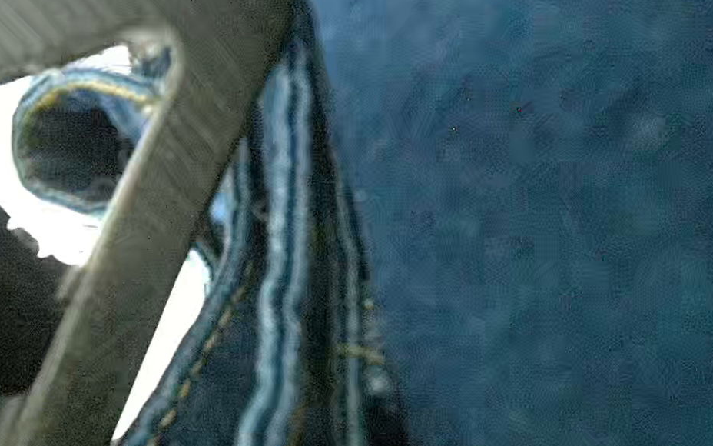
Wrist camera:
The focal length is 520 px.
Query: Checking: how far is the spot at (216, 311) from my camera right now?
Result: Somewhere near 70 mm.
Query: Range to the spot at (165, 107)?
Result: 63 mm from the camera.
Query: How far from the camera would you say the spot at (31, 391) is?
Result: I'd say 57 mm.
Query: Quick one: depth of the spot at (87, 359)?
Result: Depth: 59 mm.
